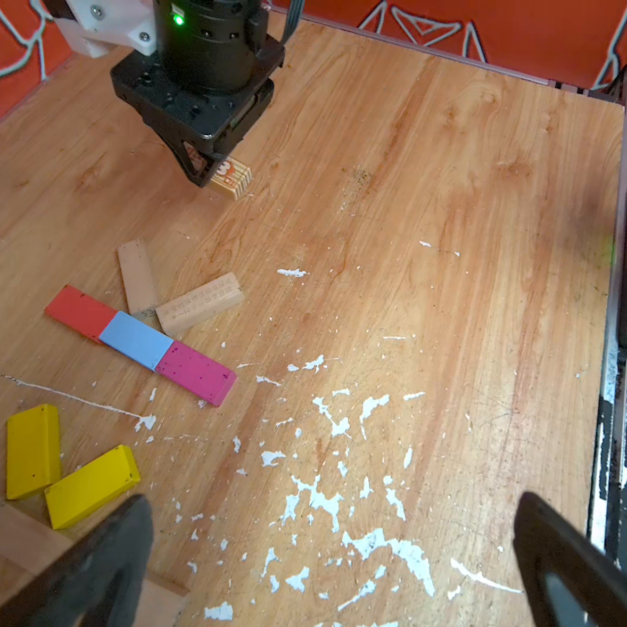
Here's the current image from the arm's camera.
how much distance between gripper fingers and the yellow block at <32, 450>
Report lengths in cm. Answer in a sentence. The distance separating the yellow block at <32, 450> from the fingertips is 29.5 cm.
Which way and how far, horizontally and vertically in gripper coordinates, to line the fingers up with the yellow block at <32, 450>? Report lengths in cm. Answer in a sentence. The sideways and vertical offset from the gripper's axis to the yellow block at <32, 450> is 22.9 cm to the left and 12.6 cm down.
